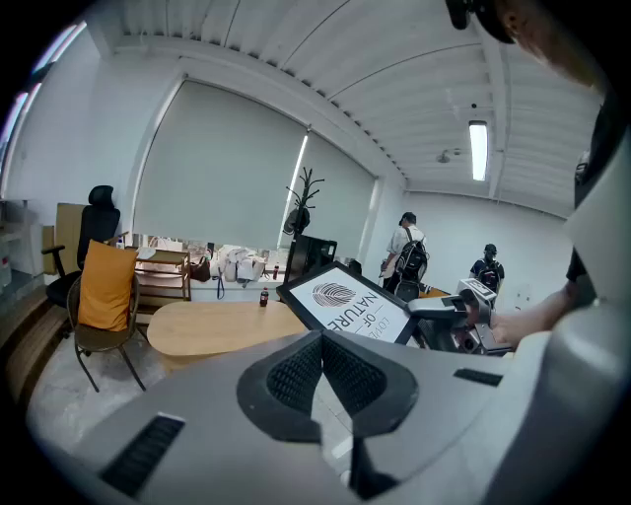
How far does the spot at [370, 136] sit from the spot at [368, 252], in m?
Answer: 2.110 m
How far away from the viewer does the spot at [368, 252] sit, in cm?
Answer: 288.4 cm
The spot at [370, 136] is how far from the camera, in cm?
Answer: 202.3 cm
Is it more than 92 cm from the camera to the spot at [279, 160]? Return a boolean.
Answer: true
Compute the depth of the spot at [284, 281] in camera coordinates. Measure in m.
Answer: 1.601 m
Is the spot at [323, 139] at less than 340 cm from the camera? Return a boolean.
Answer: true
